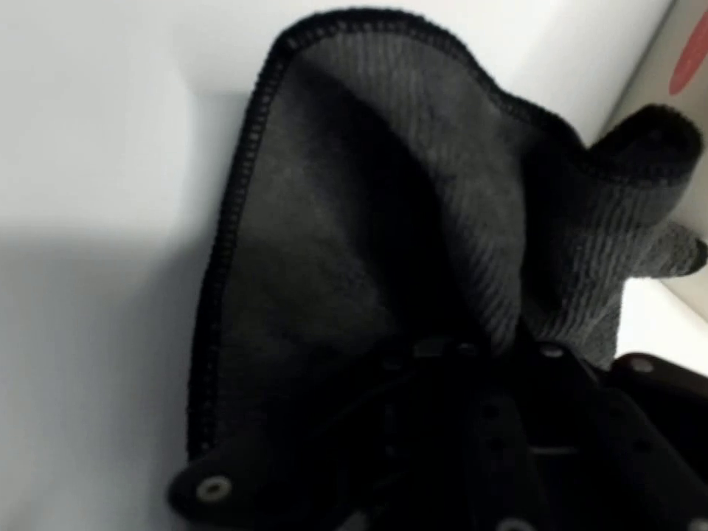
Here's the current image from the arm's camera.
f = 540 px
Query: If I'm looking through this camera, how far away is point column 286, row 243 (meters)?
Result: 0.138 m
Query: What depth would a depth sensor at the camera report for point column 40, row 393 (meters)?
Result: 0.143 m
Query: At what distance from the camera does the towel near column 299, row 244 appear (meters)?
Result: 0.139 m
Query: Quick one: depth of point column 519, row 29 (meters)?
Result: 0.202 m
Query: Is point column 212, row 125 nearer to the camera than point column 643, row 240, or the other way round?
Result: Point column 643, row 240
